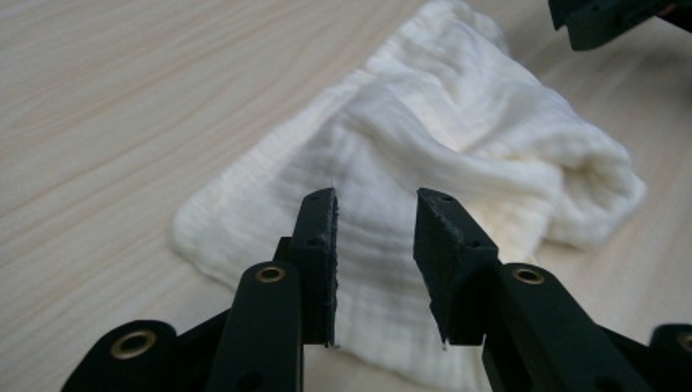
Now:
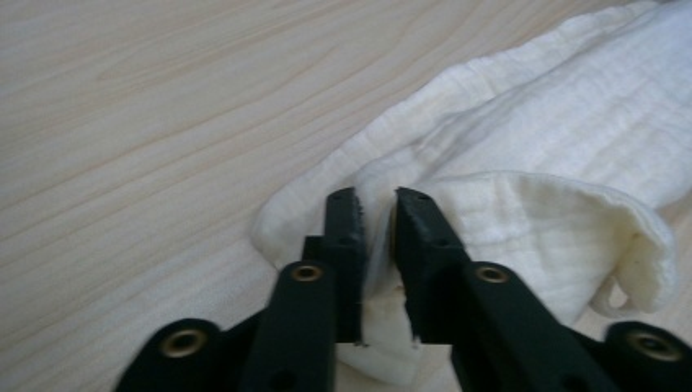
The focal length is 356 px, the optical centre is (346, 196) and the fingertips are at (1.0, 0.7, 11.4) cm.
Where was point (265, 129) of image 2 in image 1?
[174, 157]
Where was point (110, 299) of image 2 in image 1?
[40, 319]
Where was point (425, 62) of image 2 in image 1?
[313, 84]
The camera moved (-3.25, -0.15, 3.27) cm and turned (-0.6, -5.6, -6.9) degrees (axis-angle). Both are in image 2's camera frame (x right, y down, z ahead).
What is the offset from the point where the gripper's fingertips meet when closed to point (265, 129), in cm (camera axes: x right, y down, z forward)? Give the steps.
In image 1: (174, 157)
Lens distortion: small
Corrected for the turn = (174, 157) rotated by (0.6, 5.6, 6.9) degrees = (221, 137)
Disparity in x = 221 - 265 = -44 px
Pixels from centre = 221 - 346 = -125 px
Depth = (focal length * move right - pixels from centre * move ahead) / disparity = (356 * (-3.25) - (-125) * 3.27) / (-44) = (-1157 - (-408.75)) / (-44) = -748.25 / (-44) = 17.0 cm
Right of the camera = (x - centre x) * depth / focal length = (265 - 346) * 17.0 / 356 = -3.9 cm
Down from the camera = (y - centre y) * depth / focal length = (129 - 196) * 17.0 / 356 = -3.2 cm
From the fingertips = (right, down, depth) - fingertips = (-3.9, -3.2, 17.0) - (1.0, 0.7, 11.4) = (-4.9, -3.9, 5.6) cm
Would the fingertips close on that exact spot? no
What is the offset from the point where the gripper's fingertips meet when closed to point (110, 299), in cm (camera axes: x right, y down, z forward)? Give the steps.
In image 1: (40, 319)
Lens distortion: small
Corrected for the turn = (40, 319) rotated by (0.6, 5.6, 6.9) degrees = (86, 273)
Disparity in y = 273 - 299 = -26 px
Pixels from centre = 273 - 196 = 77 px
Depth = (focal length * move down - pixels from centre * move ahead) / disparity = (356 * (-0.15) - 77 * 3.27) / (-26) = (-53.4 - 251.79) / (-26) = -305.19 / (-26) = 11.7 cm
Right of the camera = (x - centre x) * depth / focal length = (110 - 346) * 11.7 / 356 = -7.8 cm
Down from the camera = (y - centre y) * depth / focal length = (299 - 196) * 11.7 / 356 = 3.4 cm
From the fingertips = (right, down, depth) - fingertips = (-7.8, 3.4, 11.7) - (1.0, 0.7, 11.4) = (-8.8, 2.7, 0.3) cm
Would the fingertips close on that exact spot? no
